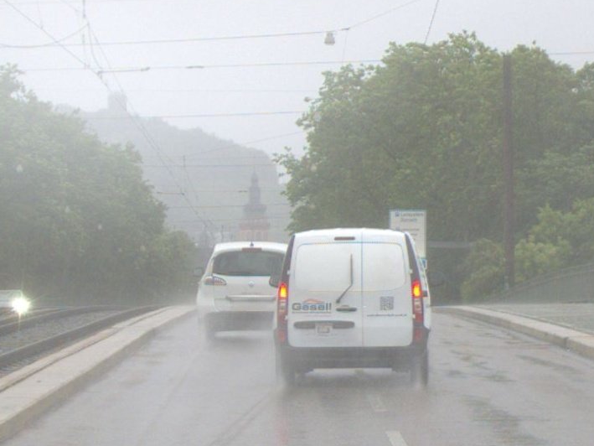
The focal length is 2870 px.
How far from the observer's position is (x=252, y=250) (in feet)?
152

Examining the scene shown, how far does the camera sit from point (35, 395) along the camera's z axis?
94.7 feet

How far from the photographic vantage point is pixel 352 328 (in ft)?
103

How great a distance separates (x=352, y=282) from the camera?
103 ft
